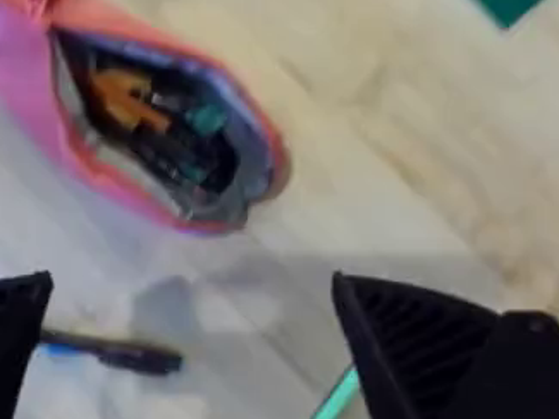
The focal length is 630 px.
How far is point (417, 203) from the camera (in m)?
0.401
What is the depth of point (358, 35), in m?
0.408
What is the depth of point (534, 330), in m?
0.141
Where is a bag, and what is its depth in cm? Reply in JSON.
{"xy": [135, 110], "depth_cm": 37.6}
